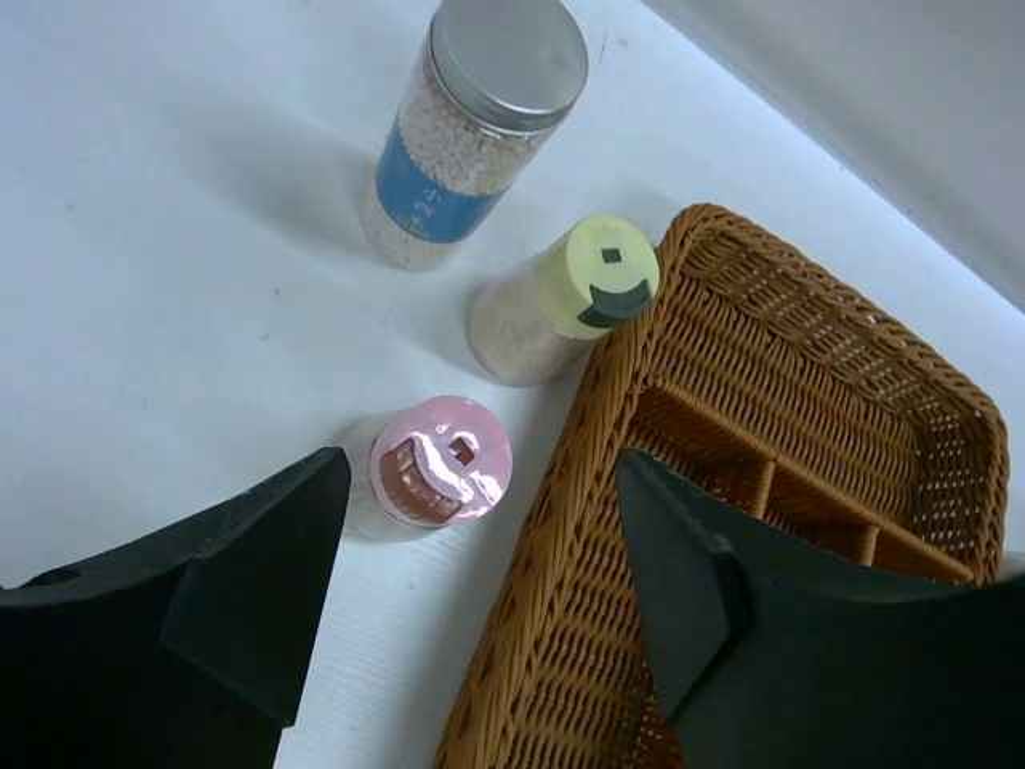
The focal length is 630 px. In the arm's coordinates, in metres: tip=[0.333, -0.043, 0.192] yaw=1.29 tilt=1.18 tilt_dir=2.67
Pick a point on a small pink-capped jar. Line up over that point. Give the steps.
Small pink-capped jar: pixel (436, 467)
Where the gripper would land: (394, 493)
Offset right in the picture ≈ 0.012 m
Offset up in the picture ≈ 0.009 m
Picture right, in the arm's axes = (cos(yaw), sin(yaw)) = (cos(1.29), sin(1.29)) = (0.277, 0.961)
Picture up, in the arm's axes = (-sin(yaw), cos(yaw)) = (-0.961, 0.277)
Move = offset right · picture right + offset up · picture up = 0.012 · (0.277, 0.961) + 0.009 · (-0.961, 0.277) = (-0.005, 0.014) m
Goal = tip + move = (0.333, -0.043) + (-0.005, 0.014) = (0.328, -0.029) m
Length of the move = √((-0.005)² + 0.014²) = 0.015 m
Lined up already (within 0.02 m)? 0.015 < 0.02, so yes
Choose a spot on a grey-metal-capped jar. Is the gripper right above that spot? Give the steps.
Grey-metal-capped jar: pixel (487, 130)
Where the gripper would land: (394, 493)
Offset right in the picture ≈ 0.018 m
Offset up in the picture ≈ 0.125 m
Picture right, in the arm's axes = (cos(yaw), sin(yaw)) = (cos(1.29), sin(1.29)) = (0.277, 0.961)
Picture up, in the arm's axes = (-sin(yaw), cos(yaw)) = (-0.961, 0.277)
Move = offset right · picture right + offset up · picture up = 0.018 · (0.277, 0.961) + 0.125 · (-0.961, 0.277) = (-0.115, 0.052) m
Goal = tip + move = (0.333, -0.043) + (-0.115, 0.052) = (0.218, 0.009) m
Length of the move = √((-0.115)² + 0.052²) = 0.126 m
Lined up (within 0.02 m)? 0.126 ≥ 0.02, so no
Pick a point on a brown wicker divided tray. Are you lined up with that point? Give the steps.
Brown wicker divided tray: pixel (553, 593)
Where the gripper would land: (394, 493)
Offset right in the picture ≈ 0.084 m
Offset up in the picture ≈ -0.037 m
Picture right, in the arm's axes = (cos(yaw), sin(yaw)) = (cos(1.29), sin(1.29)) = (0.277, 0.961)
Picture up, in the arm's axes = (-sin(yaw), cos(yaw)) = (-0.961, 0.277)
Move = offset right · picture right + offset up · picture up = 0.084 · (0.277, 0.961) + (-0.037) · (-0.961, 0.277) = (0.059, 0.070) m
Goal = tip + move = (0.333, -0.043) + (0.059, 0.070) = (0.392, 0.027) m
Length of the move = √(0.059² + 0.070²) = 0.092 m
Lined up (within 0.02 m)? 0.092 ≥ 0.02, so no
